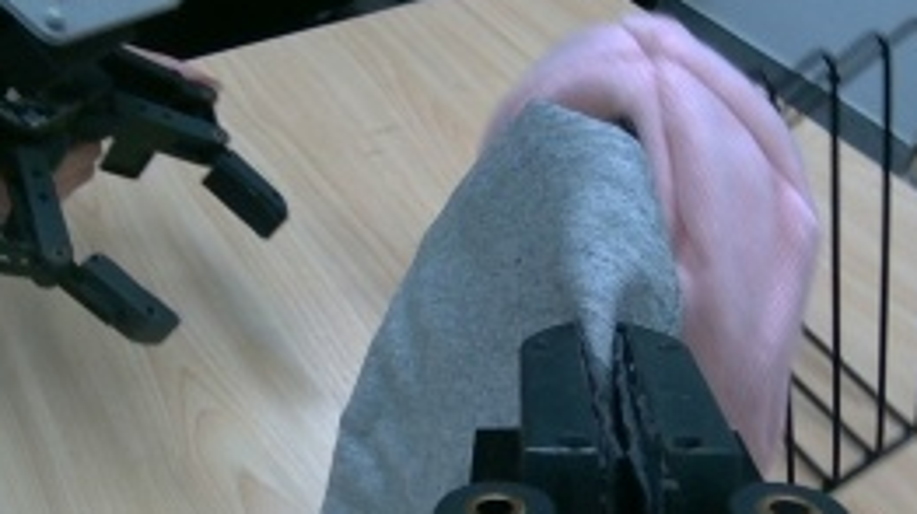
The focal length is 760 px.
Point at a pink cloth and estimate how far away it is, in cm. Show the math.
Location: (631, 71)
Edge pixels: (569, 42), (799, 327)
Apparent span = √((799 − 569)² + (327 − 42)²) = 366 px
Real span ≈ 12.2 cm
Depth = focal length × real span / apparent span = 760 × 12.2 / 366 = 25.3 cm
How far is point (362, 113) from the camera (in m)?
0.54
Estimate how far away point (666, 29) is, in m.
0.24
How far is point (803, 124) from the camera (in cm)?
56.9
